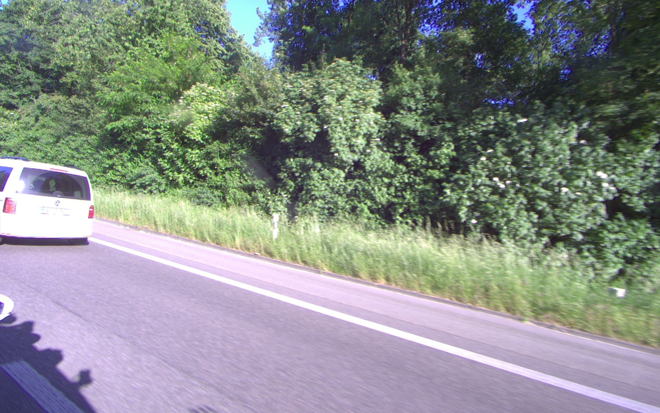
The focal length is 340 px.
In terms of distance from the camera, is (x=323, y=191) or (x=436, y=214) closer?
(x=436, y=214)

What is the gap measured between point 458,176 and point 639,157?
421cm

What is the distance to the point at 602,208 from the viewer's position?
8.68 m

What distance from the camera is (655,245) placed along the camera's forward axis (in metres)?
8.20

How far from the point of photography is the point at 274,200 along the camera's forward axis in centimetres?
1579

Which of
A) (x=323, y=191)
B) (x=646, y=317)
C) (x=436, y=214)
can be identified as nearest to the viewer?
(x=646, y=317)

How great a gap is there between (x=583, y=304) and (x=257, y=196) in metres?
11.8

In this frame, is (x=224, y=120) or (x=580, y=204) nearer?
(x=580, y=204)

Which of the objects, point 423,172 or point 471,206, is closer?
point 471,206

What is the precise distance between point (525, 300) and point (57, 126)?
122 feet

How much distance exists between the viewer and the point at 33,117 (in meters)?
34.2

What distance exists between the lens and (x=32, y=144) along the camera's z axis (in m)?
29.3

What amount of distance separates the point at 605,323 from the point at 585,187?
12.5 feet

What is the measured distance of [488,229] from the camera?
38.2 ft

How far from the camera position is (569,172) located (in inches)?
344

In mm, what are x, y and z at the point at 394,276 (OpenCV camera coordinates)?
(1515, 1397, 8167)

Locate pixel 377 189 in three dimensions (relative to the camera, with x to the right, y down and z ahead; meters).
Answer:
(1.62, -0.88, 11.84)

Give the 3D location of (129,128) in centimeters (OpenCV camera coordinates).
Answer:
(-1138, -473, 1911)

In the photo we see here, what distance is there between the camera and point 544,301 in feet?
22.2

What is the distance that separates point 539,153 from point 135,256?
10620mm

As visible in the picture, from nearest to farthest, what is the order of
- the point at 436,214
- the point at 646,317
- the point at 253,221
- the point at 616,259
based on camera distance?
the point at 646,317 < the point at 616,259 < the point at 436,214 < the point at 253,221

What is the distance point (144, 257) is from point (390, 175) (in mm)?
7955

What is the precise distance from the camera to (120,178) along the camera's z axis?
20969 mm
